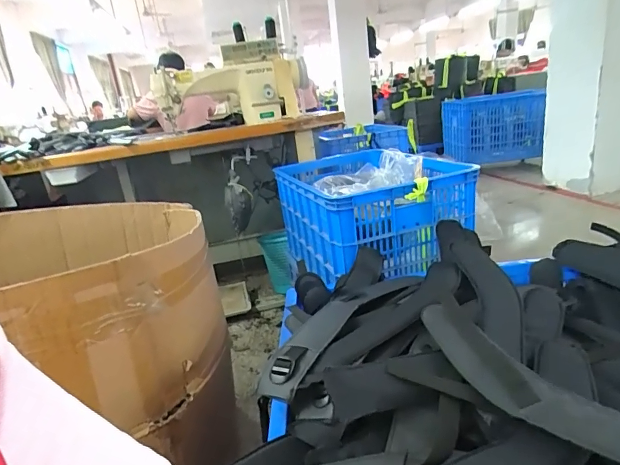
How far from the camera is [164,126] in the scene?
7.976ft

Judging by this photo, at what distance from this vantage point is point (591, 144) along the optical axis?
2.391 meters

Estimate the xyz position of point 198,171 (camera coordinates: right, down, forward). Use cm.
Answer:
(-48.8, -26.6, 175.4)

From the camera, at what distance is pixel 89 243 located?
1.051 meters

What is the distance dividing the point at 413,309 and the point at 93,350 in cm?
48.6

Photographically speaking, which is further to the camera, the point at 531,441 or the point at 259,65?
the point at 259,65

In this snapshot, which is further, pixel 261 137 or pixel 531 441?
pixel 261 137

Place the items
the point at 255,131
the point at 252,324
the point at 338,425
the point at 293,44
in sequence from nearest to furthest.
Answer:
1. the point at 338,425
2. the point at 255,131
3. the point at 252,324
4. the point at 293,44

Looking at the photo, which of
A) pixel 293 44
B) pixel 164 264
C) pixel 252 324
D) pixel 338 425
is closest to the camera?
pixel 338 425

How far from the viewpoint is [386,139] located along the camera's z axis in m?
1.943

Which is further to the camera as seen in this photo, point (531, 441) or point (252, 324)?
point (252, 324)

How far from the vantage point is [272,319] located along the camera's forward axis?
1589 mm

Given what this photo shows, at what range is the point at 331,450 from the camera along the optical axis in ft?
1.542

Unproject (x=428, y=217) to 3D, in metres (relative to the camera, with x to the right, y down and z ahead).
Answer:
(0.292, -0.038, 0.985)

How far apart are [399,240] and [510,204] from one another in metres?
1.753

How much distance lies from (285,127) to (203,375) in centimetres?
94.1

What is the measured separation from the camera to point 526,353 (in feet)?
1.928

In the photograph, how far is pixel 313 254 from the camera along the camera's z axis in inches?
45.31

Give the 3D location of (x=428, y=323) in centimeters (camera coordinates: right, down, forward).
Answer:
(18.1, 13.9, 61.0)

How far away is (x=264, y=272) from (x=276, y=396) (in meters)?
1.421

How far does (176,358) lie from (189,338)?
0.041 meters

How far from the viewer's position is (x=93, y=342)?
550 mm

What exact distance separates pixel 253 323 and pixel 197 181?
673mm
